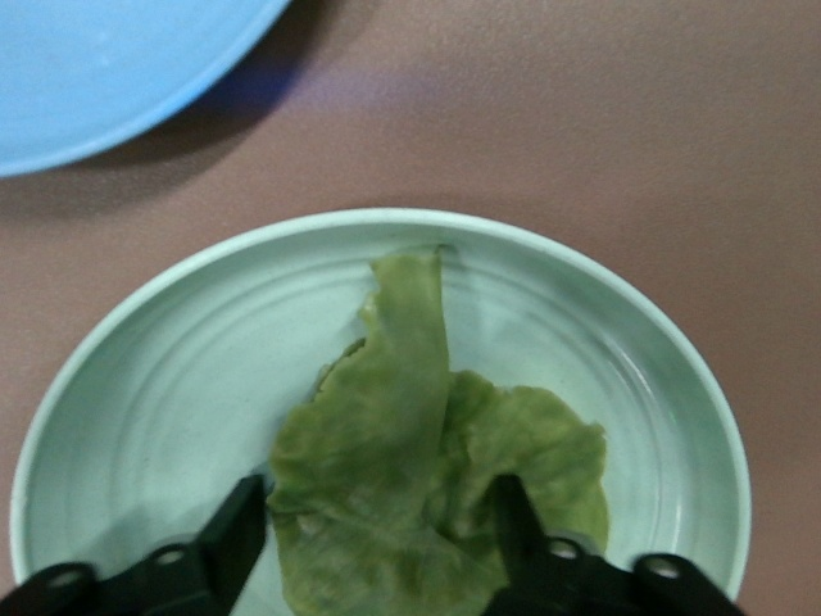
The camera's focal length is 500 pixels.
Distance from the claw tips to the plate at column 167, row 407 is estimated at 2.8 in.
